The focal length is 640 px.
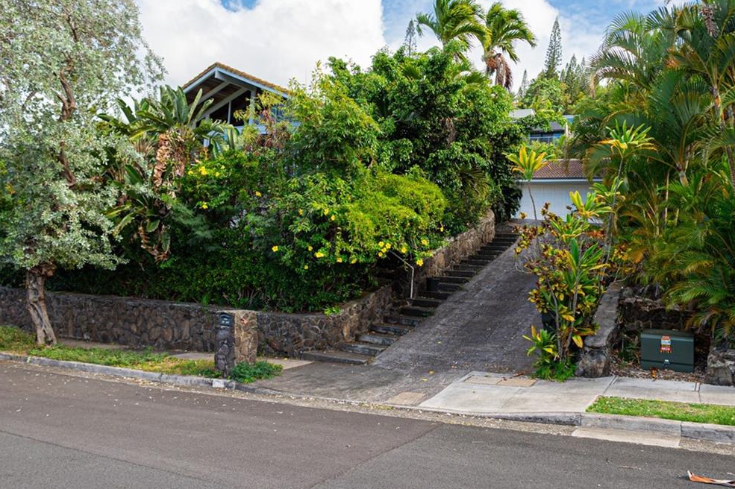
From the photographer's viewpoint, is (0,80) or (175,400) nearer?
(175,400)

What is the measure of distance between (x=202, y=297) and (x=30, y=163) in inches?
173

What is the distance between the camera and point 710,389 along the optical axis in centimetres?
854

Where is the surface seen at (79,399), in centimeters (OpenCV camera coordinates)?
(-431, 232, 991)

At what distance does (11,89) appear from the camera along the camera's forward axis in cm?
1200

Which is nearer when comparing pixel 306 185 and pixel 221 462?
pixel 221 462

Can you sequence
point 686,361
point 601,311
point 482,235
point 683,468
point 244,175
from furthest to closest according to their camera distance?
point 482,235, point 244,175, point 601,311, point 686,361, point 683,468

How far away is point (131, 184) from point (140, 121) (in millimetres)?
2792

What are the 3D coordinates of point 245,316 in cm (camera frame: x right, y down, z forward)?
(-221, 131, 1188)

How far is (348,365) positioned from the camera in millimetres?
12084

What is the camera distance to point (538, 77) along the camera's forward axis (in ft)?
155

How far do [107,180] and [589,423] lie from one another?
11385mm

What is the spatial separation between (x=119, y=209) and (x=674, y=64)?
1131 cm

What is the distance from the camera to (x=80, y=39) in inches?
522

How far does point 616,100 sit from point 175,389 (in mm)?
9689

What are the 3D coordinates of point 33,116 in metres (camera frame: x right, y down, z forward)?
(-6.31, -2.43, 12.48)

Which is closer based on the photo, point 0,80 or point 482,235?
point 0,80

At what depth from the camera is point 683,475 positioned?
566 cm

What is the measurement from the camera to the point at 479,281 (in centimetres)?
1674

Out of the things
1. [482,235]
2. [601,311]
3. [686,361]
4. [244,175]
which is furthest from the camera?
[482,235]

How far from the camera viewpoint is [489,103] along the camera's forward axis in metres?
16.3

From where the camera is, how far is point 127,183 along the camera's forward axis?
1435 centimetres

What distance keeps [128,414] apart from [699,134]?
31.4ft
